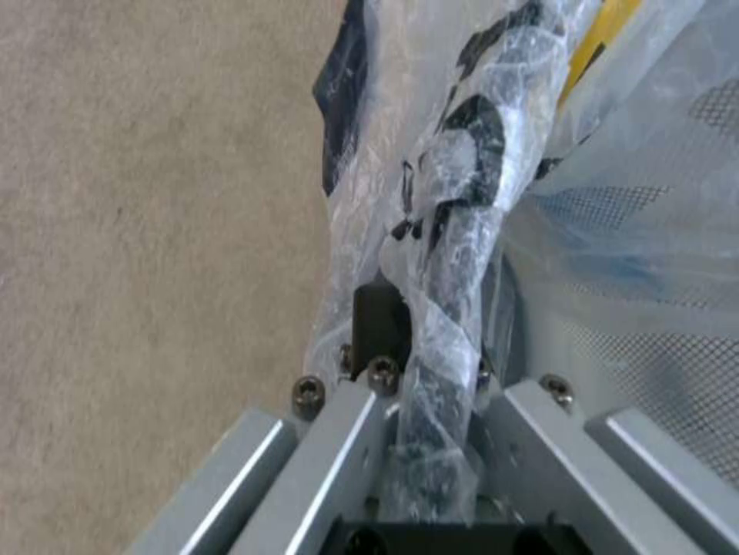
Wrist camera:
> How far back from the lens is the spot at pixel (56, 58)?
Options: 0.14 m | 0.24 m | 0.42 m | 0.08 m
0.42 m
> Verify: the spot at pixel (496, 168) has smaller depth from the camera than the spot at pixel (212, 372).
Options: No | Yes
Yes
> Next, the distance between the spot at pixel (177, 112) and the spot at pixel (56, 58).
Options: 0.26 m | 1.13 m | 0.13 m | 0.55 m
0.13 m
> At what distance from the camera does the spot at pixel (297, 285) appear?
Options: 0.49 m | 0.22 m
0.49 m
